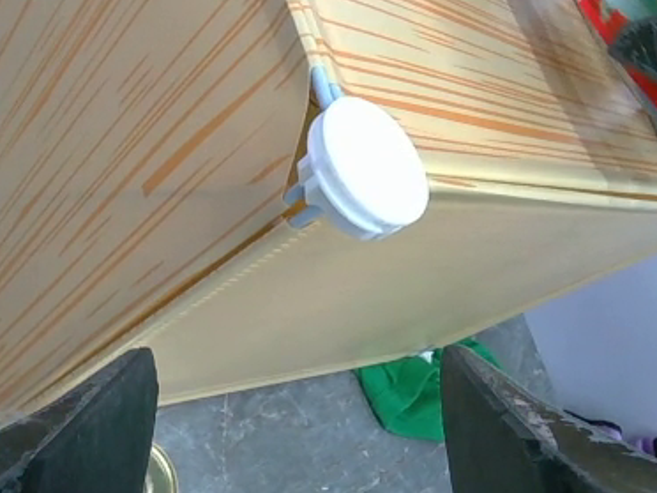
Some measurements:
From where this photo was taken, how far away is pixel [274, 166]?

19.5 cm

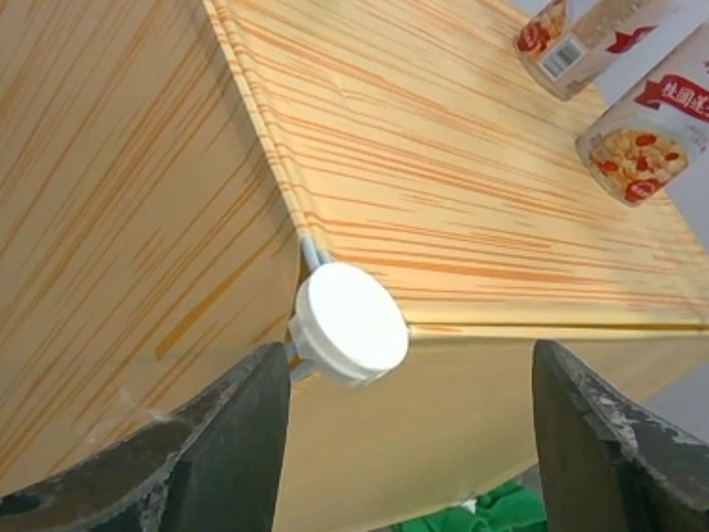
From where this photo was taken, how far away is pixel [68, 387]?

33.2 cm

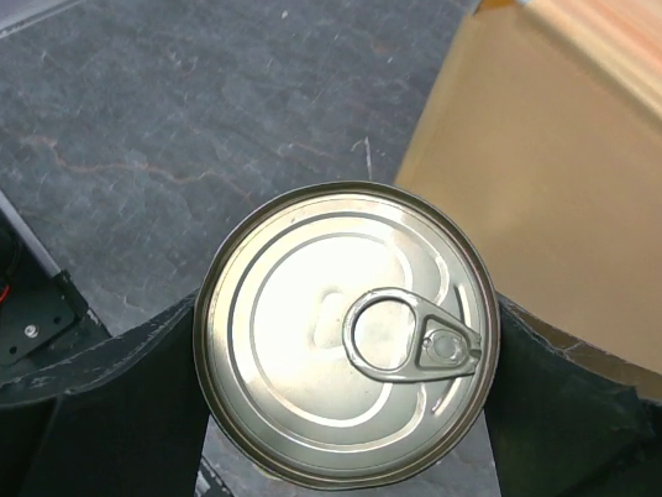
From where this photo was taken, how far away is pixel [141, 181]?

50.1 cm

